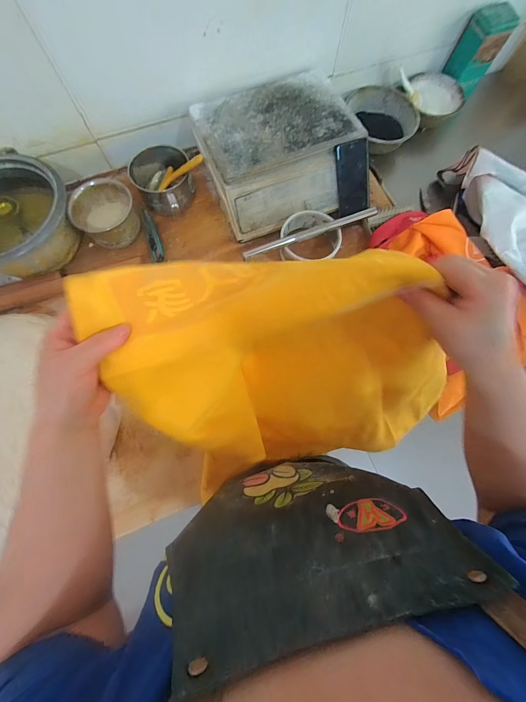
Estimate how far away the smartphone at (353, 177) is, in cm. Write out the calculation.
Opposite edges: (350, 140), (355, 213)
Physical span across the view: about 15.9 cm
Span in pixels = sqrt((355 - 350)^2 + (213 - 140)^2) = 73 px
Focal length: about 280 px
Depth = focal length * physical span / span in pixels = 280 * 15.9 / 73 = 61.0 cm
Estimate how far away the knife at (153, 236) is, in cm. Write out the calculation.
Opposite edges: (146, 209), (159, 262)
Physical span across the view: about 12.3 cm
Span in pixels = sqrt((159 - 146)^2 + (262 - 209)^2) = 55 px
Depth = focal length * physical span / span in pixels = 280 * 12.3 / 55 = 62.6 cm
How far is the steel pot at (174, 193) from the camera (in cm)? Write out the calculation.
Opposite edges: (161, 145), (161, 215)
Physical span across the view: about 15.9 cm
Span in pixels = 215 - 145 = 70 px
Depth = focal length * physical span / span in pixels = 280 * 15.9 / 70 = 63.6 cm
